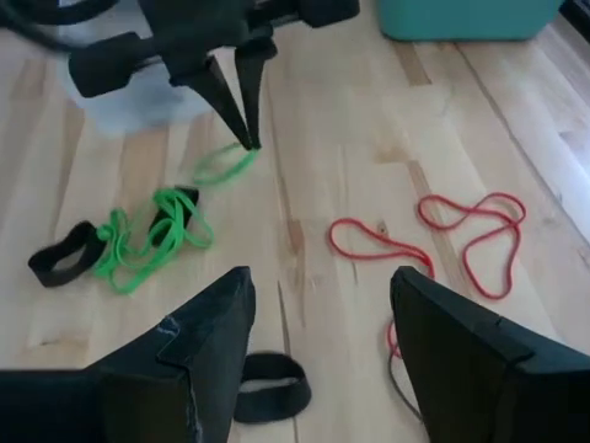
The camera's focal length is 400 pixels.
Cam-frame end effector up/down to face the teal basket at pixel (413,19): up
the teal basket side relative to gripper (left/right): right
end effector to the teal basket axial: 14.3 in
